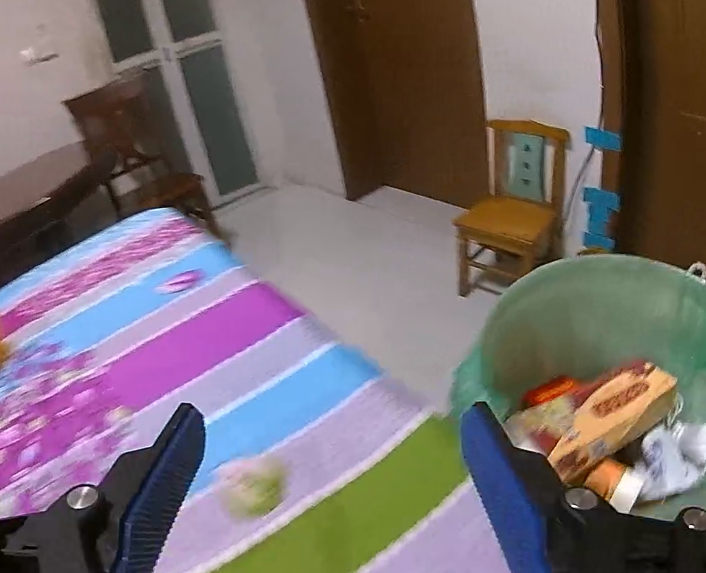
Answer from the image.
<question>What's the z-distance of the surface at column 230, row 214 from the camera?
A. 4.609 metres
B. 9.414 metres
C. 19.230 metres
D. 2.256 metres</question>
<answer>D</answer>
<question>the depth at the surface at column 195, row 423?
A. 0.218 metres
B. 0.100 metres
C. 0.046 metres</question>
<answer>B</answer>
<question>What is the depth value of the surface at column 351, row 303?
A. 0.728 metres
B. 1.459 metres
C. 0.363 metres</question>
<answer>B</answer>
